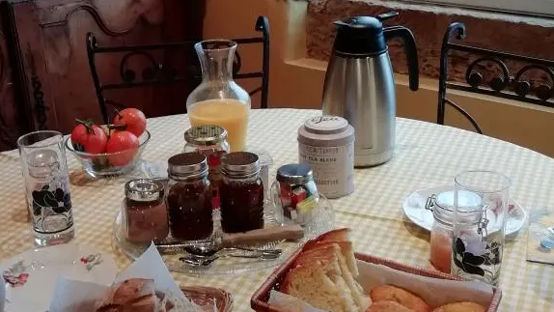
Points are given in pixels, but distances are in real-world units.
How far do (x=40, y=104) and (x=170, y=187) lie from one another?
1.31m

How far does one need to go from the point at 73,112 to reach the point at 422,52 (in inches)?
45.2

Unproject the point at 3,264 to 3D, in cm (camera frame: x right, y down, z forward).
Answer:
(-40, 16, 103)

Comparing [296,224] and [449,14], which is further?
[449,14]

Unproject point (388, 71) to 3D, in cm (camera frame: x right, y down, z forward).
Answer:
(21, -16, 134)

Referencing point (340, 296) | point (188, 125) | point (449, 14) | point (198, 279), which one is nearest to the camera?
point (340, 296)

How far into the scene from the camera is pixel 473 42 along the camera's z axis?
212 centimetres

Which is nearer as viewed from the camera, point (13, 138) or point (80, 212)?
point (80, 212)

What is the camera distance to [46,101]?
7.29 feet

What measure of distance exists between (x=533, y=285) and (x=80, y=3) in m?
1.73

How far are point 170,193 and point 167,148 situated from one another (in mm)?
424

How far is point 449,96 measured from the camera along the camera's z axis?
2.09 meters

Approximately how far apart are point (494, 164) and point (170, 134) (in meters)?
0.68

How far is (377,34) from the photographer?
51.6 inches

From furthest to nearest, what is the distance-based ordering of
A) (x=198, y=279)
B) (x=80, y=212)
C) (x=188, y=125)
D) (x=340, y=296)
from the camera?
(x=188, y=125) > (x=80, y=212) > (x=198, y=279) > (x=340, y=296)

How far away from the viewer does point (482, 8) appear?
7.04ft

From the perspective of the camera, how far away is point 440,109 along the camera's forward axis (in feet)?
5.67

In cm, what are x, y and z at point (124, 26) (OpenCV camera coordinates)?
(-52, -44, 239)

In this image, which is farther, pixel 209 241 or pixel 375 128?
pixel 375 128

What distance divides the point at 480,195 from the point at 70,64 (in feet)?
5.38

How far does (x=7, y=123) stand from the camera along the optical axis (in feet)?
7.03

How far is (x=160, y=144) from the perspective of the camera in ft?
4.86

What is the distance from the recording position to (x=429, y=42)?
219 cm
